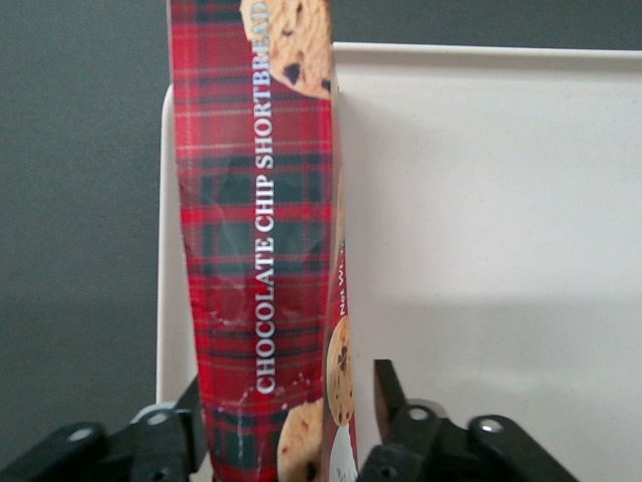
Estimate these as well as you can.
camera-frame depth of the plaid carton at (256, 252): 7 centimetres
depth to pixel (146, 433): 11 centimetres
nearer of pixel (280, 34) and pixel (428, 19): pixel (280, 34)
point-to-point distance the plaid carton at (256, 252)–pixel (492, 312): 15 centimetres
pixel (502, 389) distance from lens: 18 centimetres
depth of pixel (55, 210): 18 centimetres
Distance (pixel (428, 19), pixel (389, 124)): 5 centimetres
